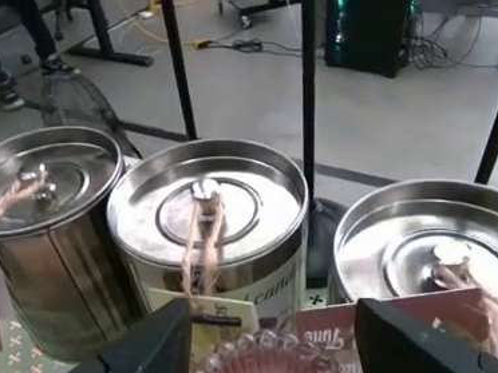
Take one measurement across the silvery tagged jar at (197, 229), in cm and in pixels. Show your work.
Real span ~ 7.1 cm
Opposite edges: (109, 224), (306, 236)
Span in pixels = sqrt((306 - 109)**2 + (236 - 224)**2) = 197 px
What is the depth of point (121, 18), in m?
3.40
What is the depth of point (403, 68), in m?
2.48
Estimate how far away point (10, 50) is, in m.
2.96
